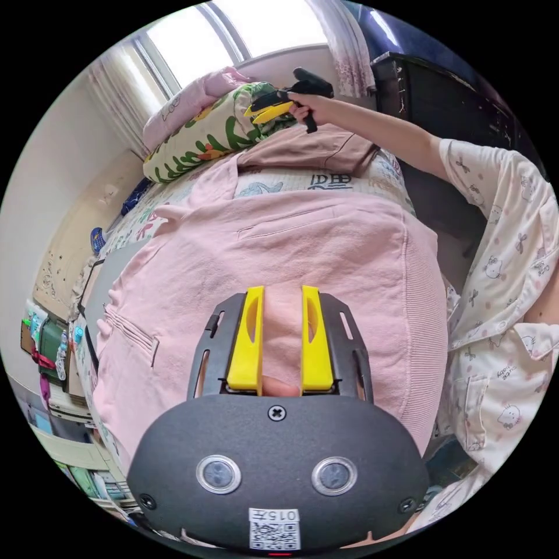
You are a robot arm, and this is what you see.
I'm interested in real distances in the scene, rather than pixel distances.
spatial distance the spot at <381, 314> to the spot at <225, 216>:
16.3 inches
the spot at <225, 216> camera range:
15.6 inches
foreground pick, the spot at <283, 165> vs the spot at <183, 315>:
The spot at <183, 315>
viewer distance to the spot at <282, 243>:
12.0 inches
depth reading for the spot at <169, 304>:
13.5 inches
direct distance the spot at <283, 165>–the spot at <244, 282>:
20.9 inches
